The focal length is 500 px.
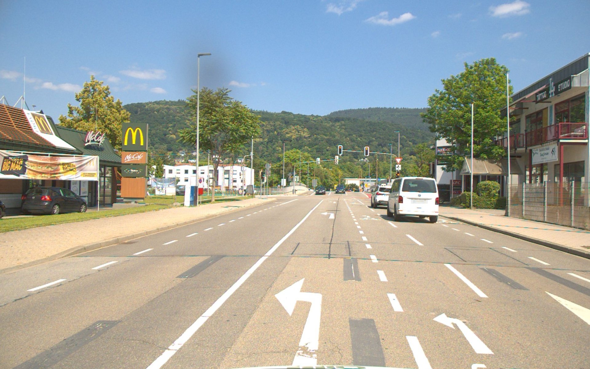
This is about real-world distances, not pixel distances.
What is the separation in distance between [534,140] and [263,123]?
19.9 m

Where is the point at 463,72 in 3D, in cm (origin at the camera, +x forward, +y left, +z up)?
(4082, -1345, 852)

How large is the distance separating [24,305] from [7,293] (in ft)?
3.22

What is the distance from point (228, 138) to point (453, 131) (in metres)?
18.4

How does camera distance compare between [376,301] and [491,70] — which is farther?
[491,70]

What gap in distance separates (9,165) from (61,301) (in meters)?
14.2

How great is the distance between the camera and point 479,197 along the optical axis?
35.0m

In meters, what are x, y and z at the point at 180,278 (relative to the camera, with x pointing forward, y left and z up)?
(8.29, 1.99, -1.54)

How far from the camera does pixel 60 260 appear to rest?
1056cm

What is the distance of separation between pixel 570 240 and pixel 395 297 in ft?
32.2

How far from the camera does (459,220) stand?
949 inches

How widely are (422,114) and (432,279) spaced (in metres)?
33.3

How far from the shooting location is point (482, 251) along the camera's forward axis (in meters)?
12.3

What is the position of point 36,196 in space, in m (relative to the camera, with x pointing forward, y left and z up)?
(25.57, 13.59, -0.71)

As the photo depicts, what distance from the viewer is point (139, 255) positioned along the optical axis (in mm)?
11054

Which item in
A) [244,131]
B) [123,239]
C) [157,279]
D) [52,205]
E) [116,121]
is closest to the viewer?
[157,279]

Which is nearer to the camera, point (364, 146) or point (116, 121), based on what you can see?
point (116, 121)

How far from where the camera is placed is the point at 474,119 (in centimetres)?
3739

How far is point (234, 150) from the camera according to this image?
38635 millimetres

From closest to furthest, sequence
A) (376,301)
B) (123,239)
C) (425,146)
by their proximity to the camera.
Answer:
(376,301)
(123,239)
(425,146)

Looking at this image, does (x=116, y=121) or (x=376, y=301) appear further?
(x=116, y=121)

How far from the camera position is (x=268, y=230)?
55.8 ft

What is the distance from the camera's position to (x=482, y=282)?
8.34 meters
